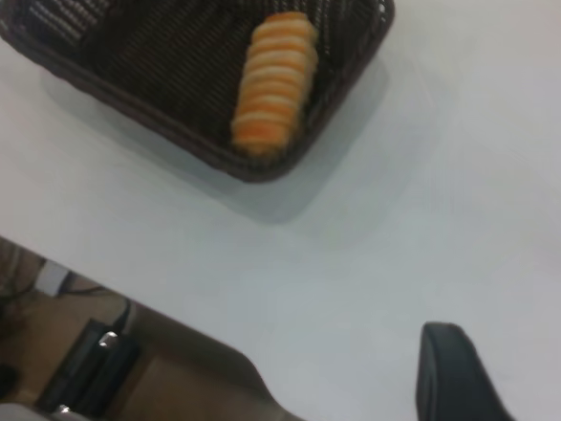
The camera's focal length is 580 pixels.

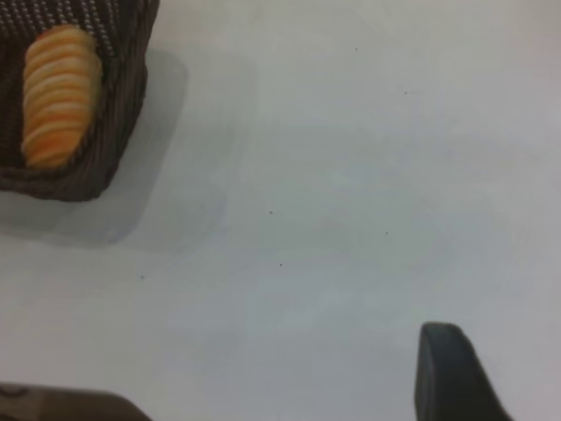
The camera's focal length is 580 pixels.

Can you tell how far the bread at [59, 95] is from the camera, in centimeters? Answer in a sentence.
The photo places the bread at [59, 95] at a depth of 43.1cm.

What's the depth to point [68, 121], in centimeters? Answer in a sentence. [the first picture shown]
Point [68, 121] is at a depth of 55.4cm.

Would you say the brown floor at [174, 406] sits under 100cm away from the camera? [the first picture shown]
no

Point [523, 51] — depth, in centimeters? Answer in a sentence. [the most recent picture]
From where the picture was taken, point [523, 51] is about 53.0cm away.

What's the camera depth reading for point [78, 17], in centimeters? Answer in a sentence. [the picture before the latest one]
The depth at point [78, 17] is 55.3cm.

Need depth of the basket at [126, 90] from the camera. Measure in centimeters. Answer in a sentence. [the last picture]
Measured from the camera, the basket at [126, 90] is 41.1cm away.

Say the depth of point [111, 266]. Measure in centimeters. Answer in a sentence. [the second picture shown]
Point [111, 266] appears at a camera distance of 44.9cm.

